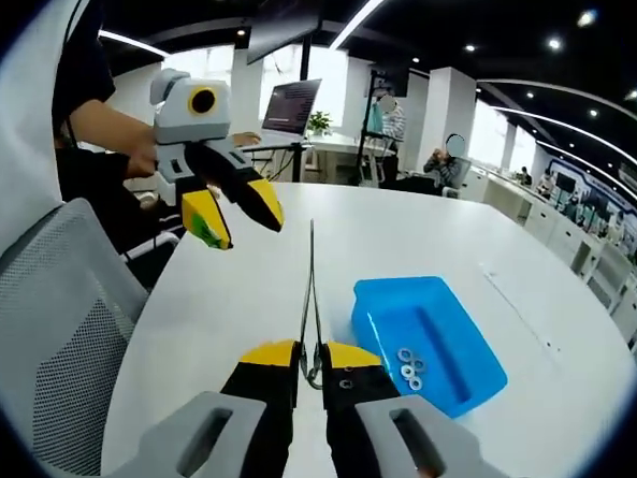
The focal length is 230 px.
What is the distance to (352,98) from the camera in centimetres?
372.9

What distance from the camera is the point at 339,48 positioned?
319.1 centimetres

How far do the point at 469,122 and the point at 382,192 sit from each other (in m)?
4.259

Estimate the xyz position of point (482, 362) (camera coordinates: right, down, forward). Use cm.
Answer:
(16.6, 12.3, 15.7)

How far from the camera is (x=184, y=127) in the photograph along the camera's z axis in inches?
6.35

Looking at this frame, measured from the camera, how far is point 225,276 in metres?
0.293

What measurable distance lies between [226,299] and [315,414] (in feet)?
0.561

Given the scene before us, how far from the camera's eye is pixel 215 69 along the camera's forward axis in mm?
3101

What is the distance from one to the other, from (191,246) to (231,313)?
0.556ft

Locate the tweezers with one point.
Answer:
(312, 289)

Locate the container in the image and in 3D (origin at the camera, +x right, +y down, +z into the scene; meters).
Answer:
(446, 301), at (0.155, 0.075, 0.236)

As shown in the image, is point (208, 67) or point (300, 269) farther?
point (208, 67)

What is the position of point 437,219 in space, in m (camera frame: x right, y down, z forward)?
(0.339, -0.055, 0.582)

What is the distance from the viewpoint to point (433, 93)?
3.324 metres

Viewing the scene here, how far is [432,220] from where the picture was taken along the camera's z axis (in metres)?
0.570

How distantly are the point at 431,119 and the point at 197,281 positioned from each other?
4701 millimetres

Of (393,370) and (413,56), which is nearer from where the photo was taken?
(393,370)

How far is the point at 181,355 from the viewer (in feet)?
0.579

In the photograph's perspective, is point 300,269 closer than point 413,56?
Yes
